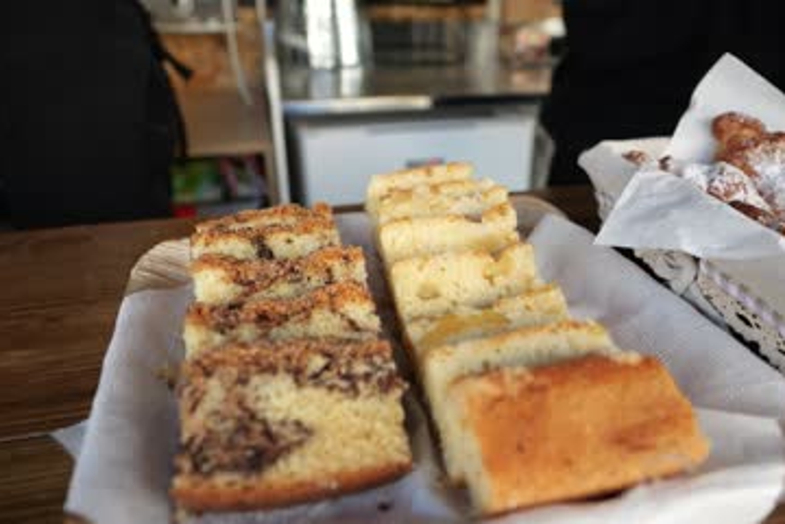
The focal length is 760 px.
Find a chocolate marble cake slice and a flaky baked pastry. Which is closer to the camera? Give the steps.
Chocolate marble cake slice: at (288, 424), depth ~ 30.1 cm
Flaky baked pastry: at (753, 206), depth ~ 41.0 cm
Comparison: 30.1 < 41.0
Answer: chocolate marble cake slice
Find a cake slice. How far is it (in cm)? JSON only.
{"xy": [568, 431], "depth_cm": 28.2}
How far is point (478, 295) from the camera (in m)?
0.383
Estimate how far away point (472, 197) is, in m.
0.457
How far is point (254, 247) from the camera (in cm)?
40.4
